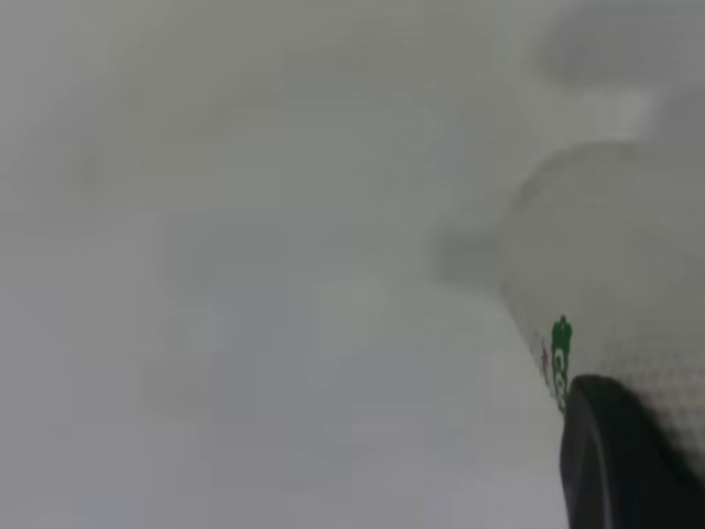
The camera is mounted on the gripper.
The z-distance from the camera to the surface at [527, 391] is 27.9 cm.
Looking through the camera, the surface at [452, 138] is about 26.4 cm away.
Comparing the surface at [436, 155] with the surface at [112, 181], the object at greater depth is the surface at [112, 181].
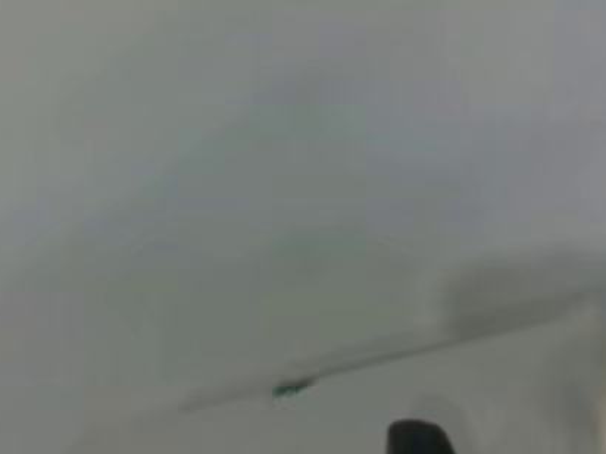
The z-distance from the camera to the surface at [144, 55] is 26.7 cm.
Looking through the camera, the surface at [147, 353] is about 25.5 cm away.
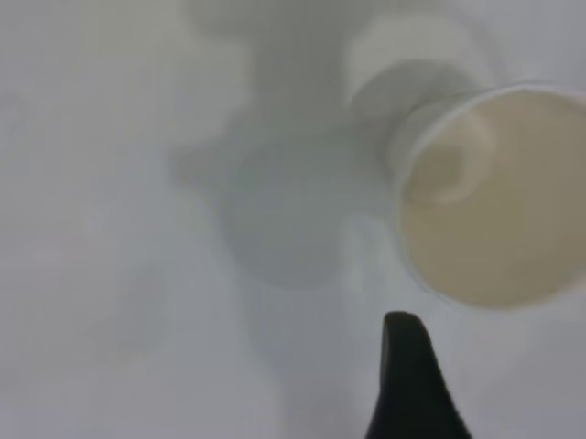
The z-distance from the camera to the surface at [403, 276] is 36.3 cm.
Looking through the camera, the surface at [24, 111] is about 32.7 cm away.
